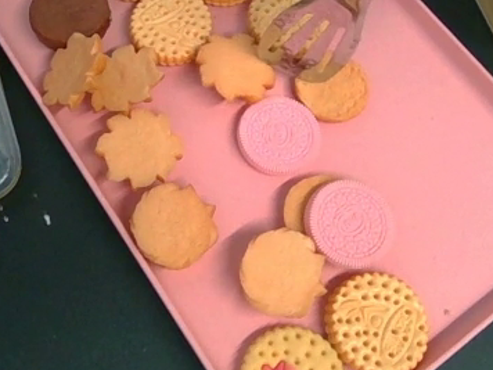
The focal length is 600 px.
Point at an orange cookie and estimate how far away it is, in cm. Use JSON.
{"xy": [172, 219], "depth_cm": 28.8}
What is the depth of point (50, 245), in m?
0.30
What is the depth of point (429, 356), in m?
0.28
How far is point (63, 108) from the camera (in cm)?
32.1
